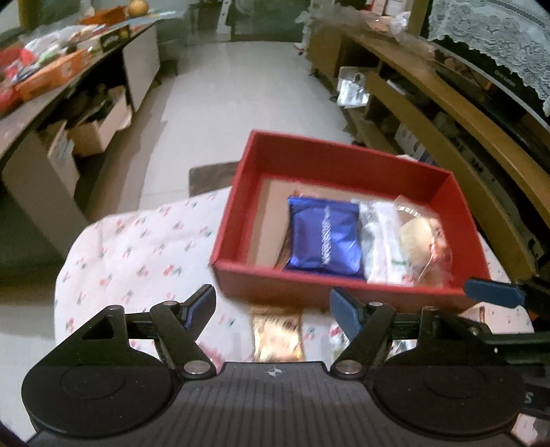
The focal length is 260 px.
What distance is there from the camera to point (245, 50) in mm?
1645

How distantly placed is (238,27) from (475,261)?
263.7 centimetres

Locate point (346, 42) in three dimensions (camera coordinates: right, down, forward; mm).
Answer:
(306, -814, 848)

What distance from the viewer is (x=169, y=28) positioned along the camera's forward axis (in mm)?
964

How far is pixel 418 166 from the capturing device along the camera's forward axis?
0.960 ft

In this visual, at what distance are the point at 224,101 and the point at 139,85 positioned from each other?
0.399m

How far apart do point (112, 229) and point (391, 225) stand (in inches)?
13.02

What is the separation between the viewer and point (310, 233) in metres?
0.244

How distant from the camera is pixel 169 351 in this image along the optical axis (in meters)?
0.066

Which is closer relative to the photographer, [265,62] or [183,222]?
[183,222]

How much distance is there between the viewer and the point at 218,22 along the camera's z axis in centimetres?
199.5

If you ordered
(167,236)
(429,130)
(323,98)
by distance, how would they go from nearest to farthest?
(167,236), (429,130), (323,98)

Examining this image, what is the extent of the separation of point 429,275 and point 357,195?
14.5 cm

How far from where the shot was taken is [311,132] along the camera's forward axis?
0.924m

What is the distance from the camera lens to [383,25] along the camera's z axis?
69.8cm

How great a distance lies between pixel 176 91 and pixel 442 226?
1.302 m

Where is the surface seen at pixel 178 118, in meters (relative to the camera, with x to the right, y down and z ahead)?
(-0.402, -0.475, 0.942)

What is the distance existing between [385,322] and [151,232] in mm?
262

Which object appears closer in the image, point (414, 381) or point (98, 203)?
point (414, 381)

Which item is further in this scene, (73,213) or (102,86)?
(102,86)

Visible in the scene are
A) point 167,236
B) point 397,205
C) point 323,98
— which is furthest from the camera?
point 323,98

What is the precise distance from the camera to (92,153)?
1.849 feet

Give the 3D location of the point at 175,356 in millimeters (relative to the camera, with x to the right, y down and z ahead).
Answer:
(-29, 36, 64)
